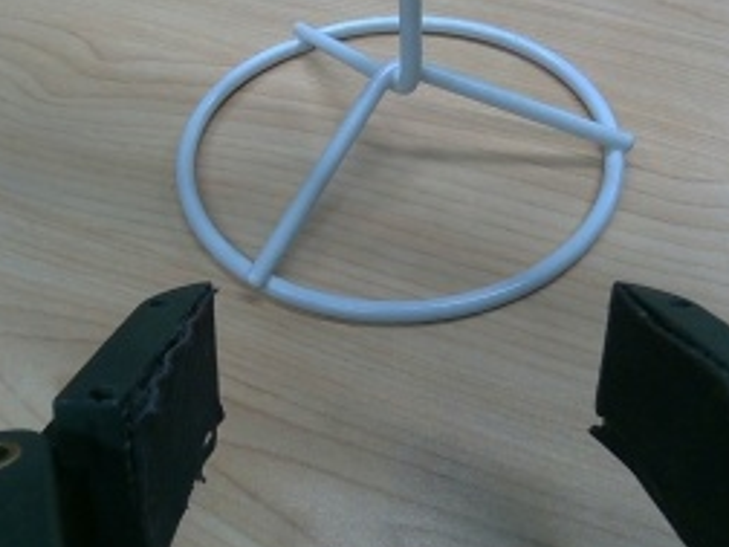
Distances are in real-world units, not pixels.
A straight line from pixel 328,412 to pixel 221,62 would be fifteen centimetres long.
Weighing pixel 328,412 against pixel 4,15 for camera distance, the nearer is pixel 328,412.
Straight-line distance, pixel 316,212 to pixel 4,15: nineteen centimetres.
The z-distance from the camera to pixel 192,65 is twenty-three centimetres.
